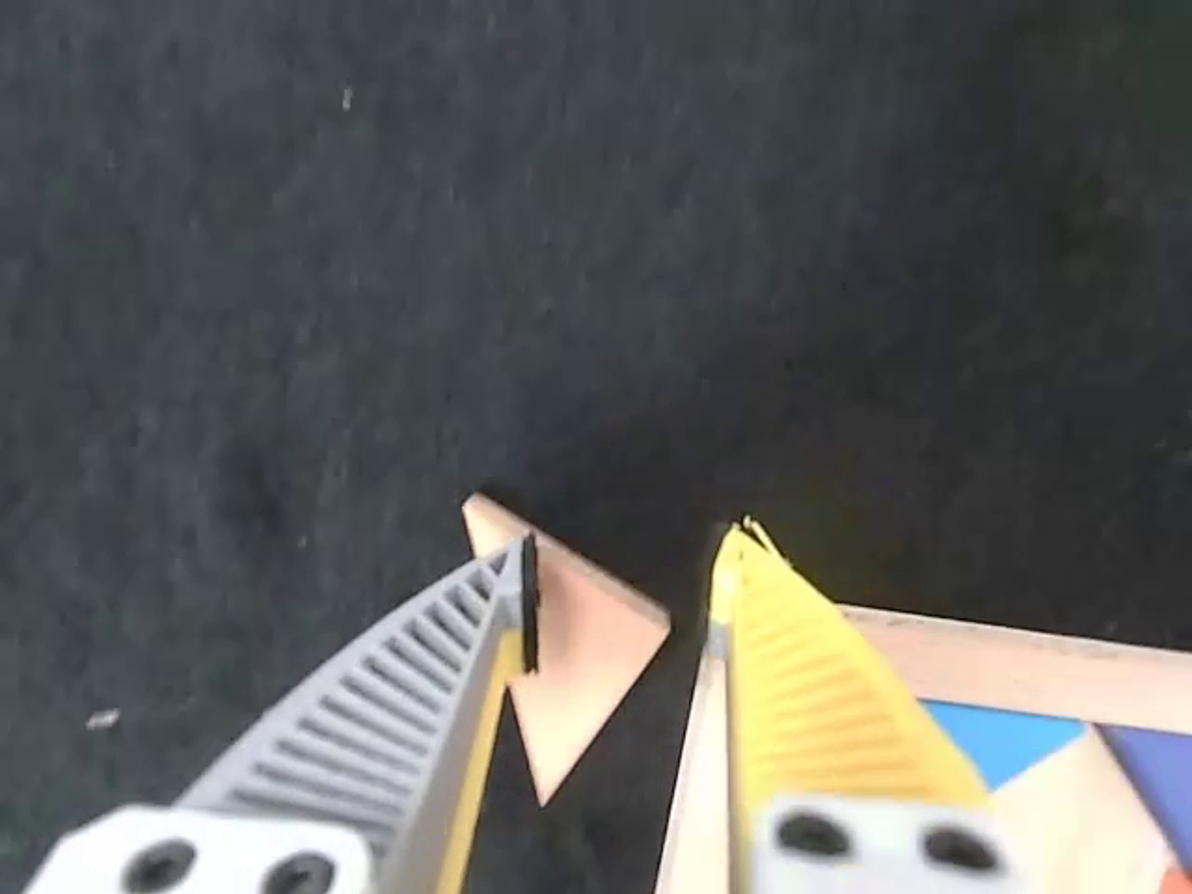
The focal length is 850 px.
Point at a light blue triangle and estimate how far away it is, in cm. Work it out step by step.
Position in the image: (1002, 744)
Opposite edges: (994, 789), (1005, 711)
Apparent size = sqrt((1005 - 994)**2 + (789 - 711)**2) = 79 px
Actual size ~ 1.3 cm
Distance from the camera = focal length * actual size / apparent size = 850 * 1.3 / 79 = 14.0 cm
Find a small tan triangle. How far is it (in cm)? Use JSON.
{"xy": [602, 632], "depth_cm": 12.8}
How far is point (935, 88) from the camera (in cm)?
12.0
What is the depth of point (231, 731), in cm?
12.9
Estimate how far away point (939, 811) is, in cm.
7.6
